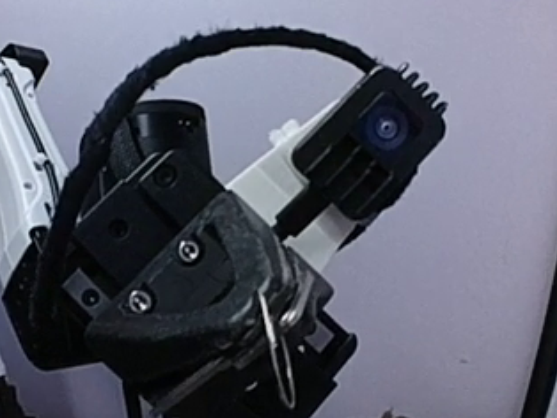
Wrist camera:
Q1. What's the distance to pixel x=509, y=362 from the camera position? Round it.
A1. 87 centimeters

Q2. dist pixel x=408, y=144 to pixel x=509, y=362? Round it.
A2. 77 centimeters

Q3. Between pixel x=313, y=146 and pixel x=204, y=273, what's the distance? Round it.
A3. 6 centimeters

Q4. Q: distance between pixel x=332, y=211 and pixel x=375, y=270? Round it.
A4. 58 centimeters

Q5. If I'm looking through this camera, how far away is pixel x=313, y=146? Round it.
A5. 21 centimeters

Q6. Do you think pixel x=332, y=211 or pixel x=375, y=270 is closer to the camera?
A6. Pixel x=332, y=211

